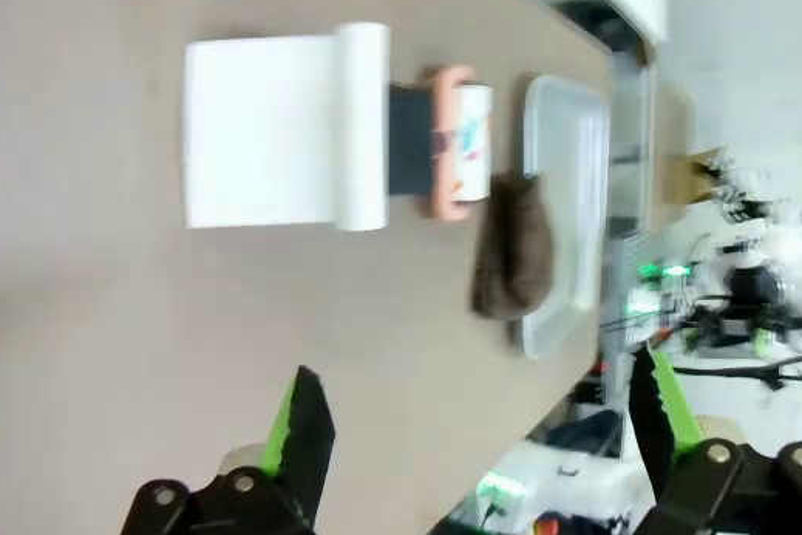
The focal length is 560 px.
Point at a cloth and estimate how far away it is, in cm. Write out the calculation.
Location: (509, 248)
Opposite edges: (506, 320), (527, 175)
Span in pixels = sqrt((527 - 506)^2 + (320 - 175)^2) = 147 px
Real span ≈ 16.5 cm
Depth = focal length * real span / span in pixels = 560 * 16.5 / 147 = 62.9 cm
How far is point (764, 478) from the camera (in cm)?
9.3
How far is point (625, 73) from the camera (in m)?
3.870
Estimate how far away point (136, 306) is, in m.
0.260
